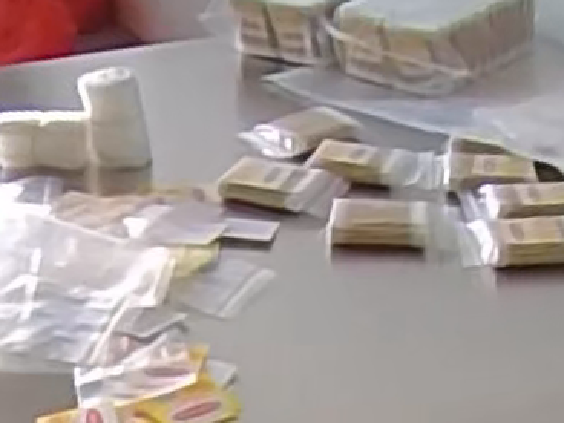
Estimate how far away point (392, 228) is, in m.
0.844
